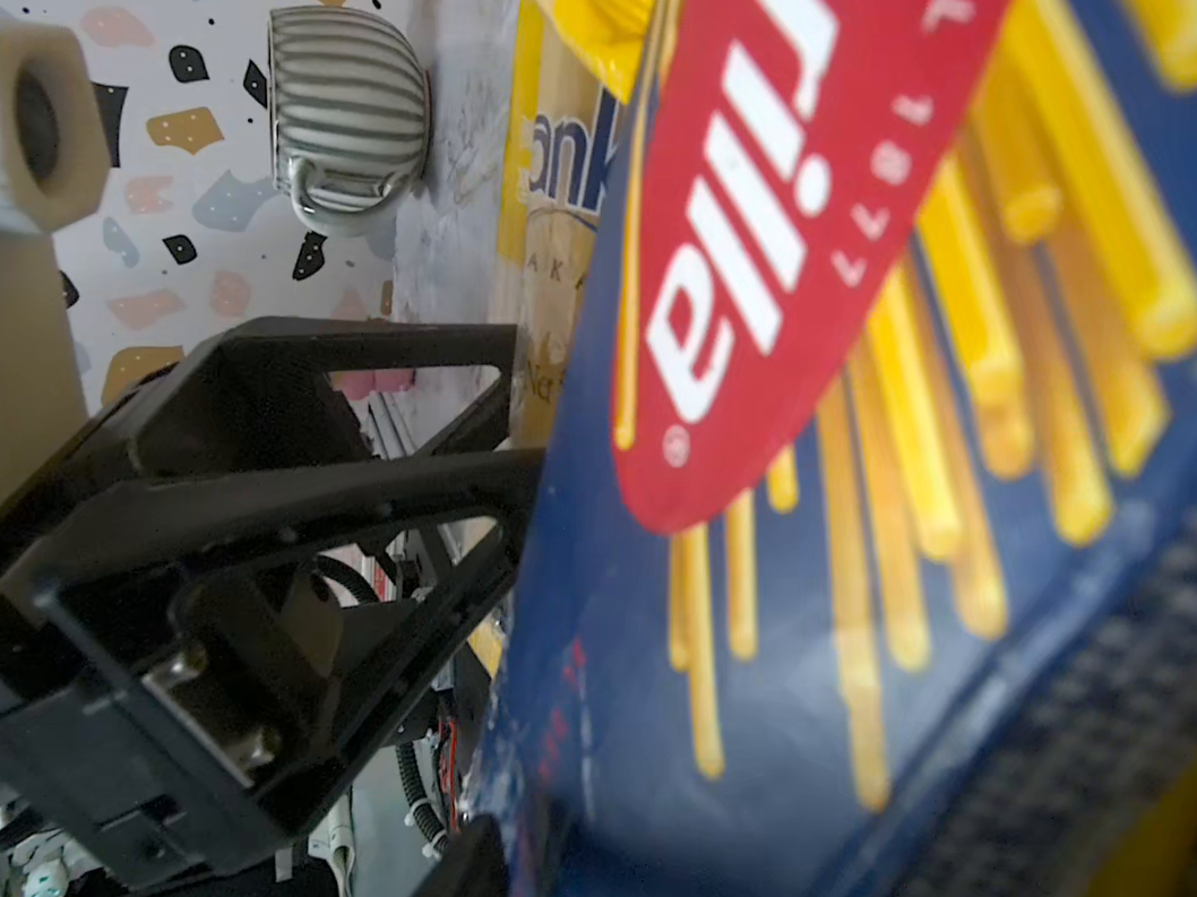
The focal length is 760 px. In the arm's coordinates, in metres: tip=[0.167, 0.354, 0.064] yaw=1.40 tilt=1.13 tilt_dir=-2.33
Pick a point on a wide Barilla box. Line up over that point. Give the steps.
Wide Barilla box: at (1183, 86)
Where the gripper would land: (702, 850)
Offset right in the image ≈ 0.064 m
Offset up in the image ≈ 0.064 m
Image right, in the arm's axes = (cos(yaw), sin(yaw)) = (cos(1.40), sin(1.40)) = (0.170, 0.985)
Image up, in the arm's axes = (-sin(yaw), cos(yaw)) = (-0.985, 0.170)
Move = offset right × image right + offset up × image up = 0.064 × (0.170, 0.985) + 0.064 × (-0.985, 0.170) = (-0.052, 0.074) m
Goal = tip + move = (0.167, 0.354) + (-0.052, 0.074) = (0.115, 0.428) m
Distance to move = √((-0.052)² + 0.074²) = 0.090 m
Lined up to begin with (within 0.02 m)? 0.090 ≥ 0.02, so no
